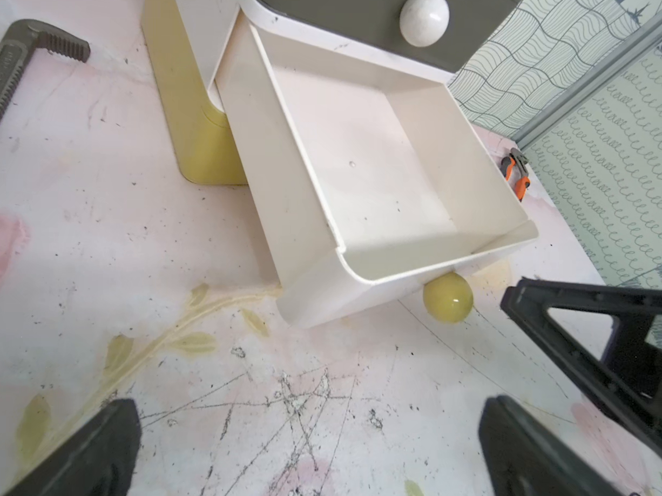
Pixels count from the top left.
| the white knob horizontal offset from tool tip (mm; count right as positive) | 68 |
| hand lateral shift for the drawer at column 387, row 204 (mm; count right as positive) | 59 |
| the white knob vertical misalignment, end effector frame (mm; positive means up) | 91 |
